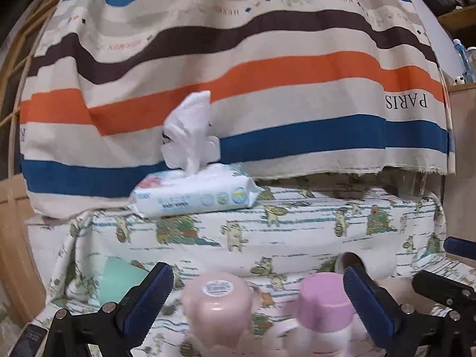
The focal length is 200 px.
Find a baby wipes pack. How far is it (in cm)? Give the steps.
Position in the image: (220, 187)
Edge pixels: (192, 174), (197, 212)
Span in pixels = sqrt((197 - 192)^2 + (212 - 174)^2) = 38 px
Real span: about 6.3 cm
Distance = focal length * real span / span in pixels = 200 * 6.3 / 38 = 33.2 cm
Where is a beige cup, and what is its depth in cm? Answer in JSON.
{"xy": [220, 302], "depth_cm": 19.2}
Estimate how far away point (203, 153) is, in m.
0.341
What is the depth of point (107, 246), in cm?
29.5
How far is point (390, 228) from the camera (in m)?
0.388
